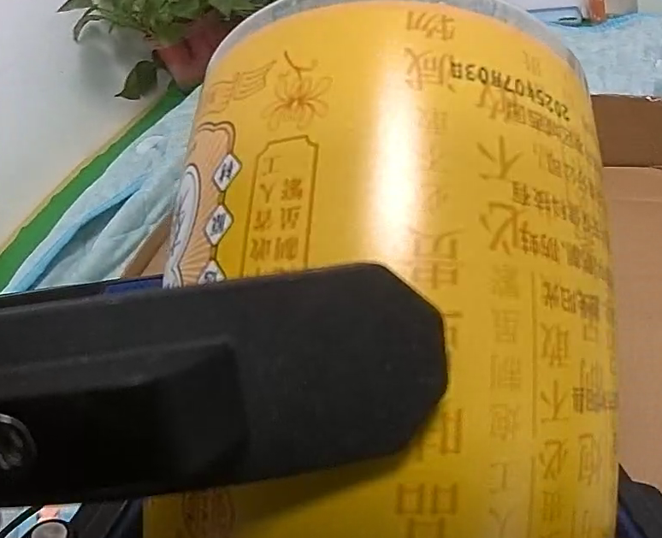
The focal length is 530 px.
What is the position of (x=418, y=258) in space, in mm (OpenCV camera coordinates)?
(11, -1, 67)

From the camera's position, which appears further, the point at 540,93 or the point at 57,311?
the point at 540,93

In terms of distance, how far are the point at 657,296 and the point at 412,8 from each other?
0.318m

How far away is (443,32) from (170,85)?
1.130 m

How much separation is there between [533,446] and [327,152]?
0.049 meters

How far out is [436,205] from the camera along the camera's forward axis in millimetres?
69

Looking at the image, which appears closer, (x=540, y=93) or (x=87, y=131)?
(x=540, y=93)

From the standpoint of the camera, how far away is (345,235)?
69 millimetres

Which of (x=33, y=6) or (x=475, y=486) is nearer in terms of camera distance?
(x=475, y=486)

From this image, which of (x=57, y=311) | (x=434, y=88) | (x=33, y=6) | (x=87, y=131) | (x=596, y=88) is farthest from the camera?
(x=87, y=131)

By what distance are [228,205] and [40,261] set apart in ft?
1.924

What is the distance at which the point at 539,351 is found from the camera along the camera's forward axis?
66mm

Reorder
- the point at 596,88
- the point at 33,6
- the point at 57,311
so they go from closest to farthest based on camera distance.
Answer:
the point at 57,311
the point at 596,88
the point at 33,6

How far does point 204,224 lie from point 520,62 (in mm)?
58

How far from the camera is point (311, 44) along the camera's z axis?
0.255 feet

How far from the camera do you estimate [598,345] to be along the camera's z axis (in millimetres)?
74

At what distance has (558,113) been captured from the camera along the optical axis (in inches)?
3.18

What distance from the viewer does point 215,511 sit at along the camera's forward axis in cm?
6.5

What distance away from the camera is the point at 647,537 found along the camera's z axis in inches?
2.58

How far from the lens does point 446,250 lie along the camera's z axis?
0.067 m

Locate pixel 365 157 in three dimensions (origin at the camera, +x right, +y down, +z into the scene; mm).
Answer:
(5, -15, 71)

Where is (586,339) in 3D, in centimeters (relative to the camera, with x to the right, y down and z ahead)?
(3.8, 1.1, 7.2)
